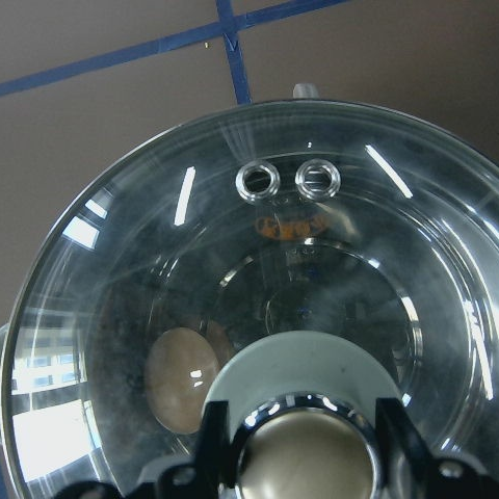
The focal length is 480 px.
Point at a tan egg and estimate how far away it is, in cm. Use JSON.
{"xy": [181, 364], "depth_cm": 27.0}
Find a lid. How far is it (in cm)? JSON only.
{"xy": [406, 286], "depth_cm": 26.9}
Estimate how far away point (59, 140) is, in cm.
34.4
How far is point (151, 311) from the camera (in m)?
0.26
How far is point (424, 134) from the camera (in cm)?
19.1
